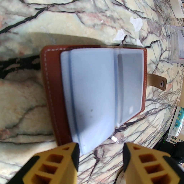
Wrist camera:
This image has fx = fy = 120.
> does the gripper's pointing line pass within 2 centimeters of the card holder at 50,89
no
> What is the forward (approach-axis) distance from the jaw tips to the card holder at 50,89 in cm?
0.7
